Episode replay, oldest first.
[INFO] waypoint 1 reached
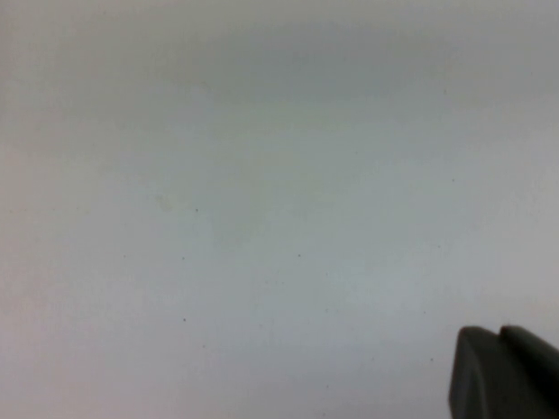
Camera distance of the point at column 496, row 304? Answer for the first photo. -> 11.2 in.
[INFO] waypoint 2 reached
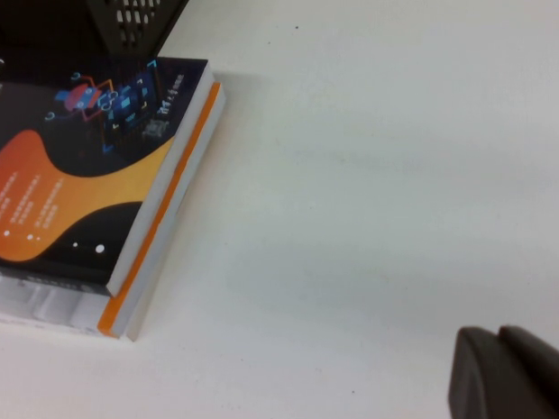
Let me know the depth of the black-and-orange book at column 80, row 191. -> 12.6 in.
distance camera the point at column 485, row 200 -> 13.5 in.
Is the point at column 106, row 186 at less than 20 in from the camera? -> Yes.
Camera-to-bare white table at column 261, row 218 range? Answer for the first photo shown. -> 11.3 in.
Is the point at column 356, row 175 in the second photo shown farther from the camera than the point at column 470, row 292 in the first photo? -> Yes.
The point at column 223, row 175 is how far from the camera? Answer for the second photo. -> 14.9 in.
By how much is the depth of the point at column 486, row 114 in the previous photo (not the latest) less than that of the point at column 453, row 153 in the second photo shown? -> 2.7 in.
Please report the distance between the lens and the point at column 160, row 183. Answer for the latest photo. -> 12.9 in.
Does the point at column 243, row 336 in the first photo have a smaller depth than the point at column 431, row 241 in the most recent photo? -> Yes.
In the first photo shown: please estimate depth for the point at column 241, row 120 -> 11.6 in.
